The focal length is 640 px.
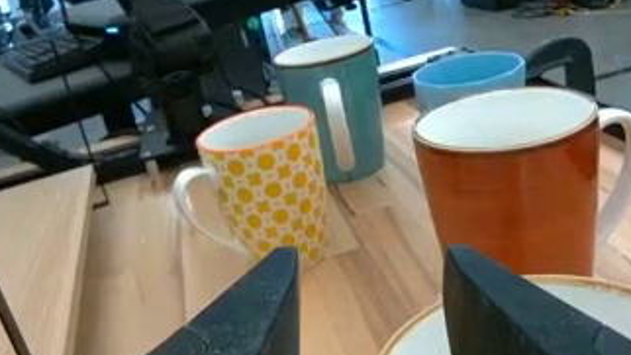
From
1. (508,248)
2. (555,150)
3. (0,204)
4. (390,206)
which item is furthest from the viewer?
(0,204)

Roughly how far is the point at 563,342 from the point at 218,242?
46.2cm

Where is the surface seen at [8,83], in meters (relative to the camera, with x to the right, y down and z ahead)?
(-0.497, -0.153, 1.032)

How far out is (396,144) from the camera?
2.144ft

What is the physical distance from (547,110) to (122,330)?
31.4cm

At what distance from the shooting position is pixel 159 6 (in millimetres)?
699

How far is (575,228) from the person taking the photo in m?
0.33

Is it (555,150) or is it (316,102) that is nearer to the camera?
(555,150)

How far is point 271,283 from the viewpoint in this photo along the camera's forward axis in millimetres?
89

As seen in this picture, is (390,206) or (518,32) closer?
(390,206)

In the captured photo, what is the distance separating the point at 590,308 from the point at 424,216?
0.32 m

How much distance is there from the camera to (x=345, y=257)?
46.9cm

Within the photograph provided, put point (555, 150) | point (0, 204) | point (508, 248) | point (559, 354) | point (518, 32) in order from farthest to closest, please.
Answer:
point (518, 32)
point (0, 204)
point (508, 248)
point (555, 150)
point (559, 354)

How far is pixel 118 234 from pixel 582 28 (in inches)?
150.64

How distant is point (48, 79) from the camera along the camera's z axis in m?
1.03

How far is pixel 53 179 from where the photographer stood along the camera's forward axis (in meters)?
0.65

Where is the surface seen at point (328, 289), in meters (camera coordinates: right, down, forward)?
(0.009, 0.076, 0.436)

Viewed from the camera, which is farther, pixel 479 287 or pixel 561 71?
pixel 561 71

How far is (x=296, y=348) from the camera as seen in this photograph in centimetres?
9.7

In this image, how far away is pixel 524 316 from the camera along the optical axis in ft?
0.26

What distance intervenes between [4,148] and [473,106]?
1.837ft

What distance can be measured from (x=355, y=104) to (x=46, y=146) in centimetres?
37.4

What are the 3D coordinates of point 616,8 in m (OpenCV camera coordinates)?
(1.977, -1.107, 4.101)
